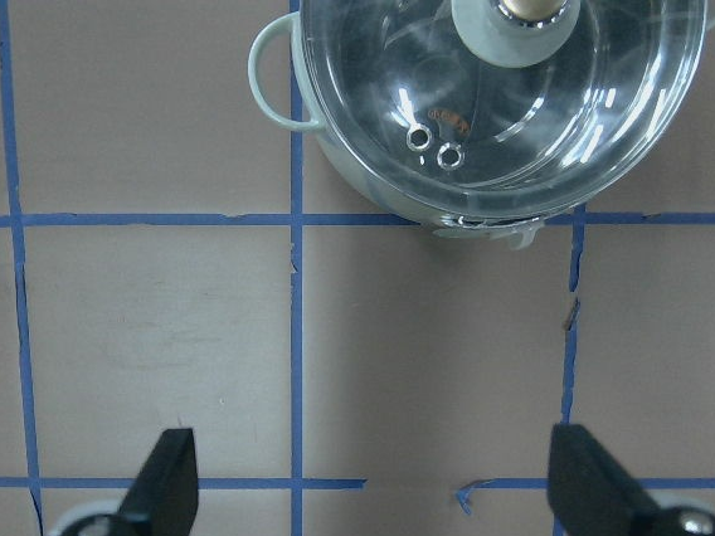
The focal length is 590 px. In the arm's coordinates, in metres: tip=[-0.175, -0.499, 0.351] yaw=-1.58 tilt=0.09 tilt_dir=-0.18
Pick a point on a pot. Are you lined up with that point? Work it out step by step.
Pot: at (394, 189)
Where the gripper would land: (345, 299)
Error right in the image ≈ 0.028 m
Error up in the image ≈ 0.082 m
Image right, in the arm's axes = (cos(yaw), sin(yaw)) = (cos(-1.58), sin(-1.58)) = (-0.009, -1.000)
Image up, in the arm's axes = (-sin(yaw), cos(yaw)) = (1.000, -0.009)
Move = error right · image right + error up · image up = 0.028 · (-0.009, -1.000) + 0.082 · (1.000, -0.009) = (0.082, -0.029) m
New position = tip + move = (-0.175, -0.499) + (0.082, -0.029) = (-0.093, -0.528) m
Distance to move = √(0.082² + (-0.029)²) = 0.087 m
Lined up (within 0.02 m)? 0.087 ≥ 0.02, so no
